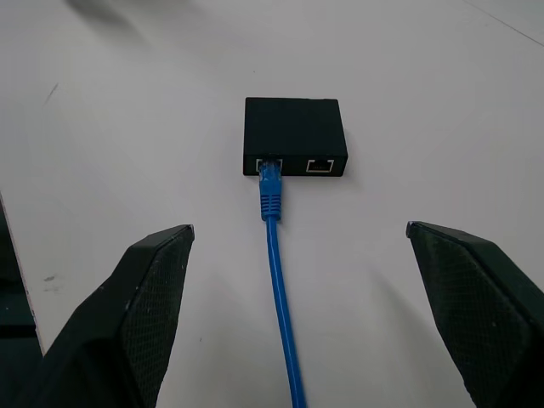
Operator: Looking at this photo, what's the depth of the surface at (365, 324)? Give it in centimetres.
Robot: 13.6 cm
Operator: Tell me the distance between the surface at (334, 90) and the surface at (308, 199). Give it in centimetres.
Robot: 9.3 cm
Operator: whats closer to the camera the surface at (52, 198) or the surface at (334, 90)
Robot: the surface at (52, 198)
Operator: Where along the depth axis is the surface at (305, 155), counting from the camera? Give it in centimetres.
Robot: 16.9 cm
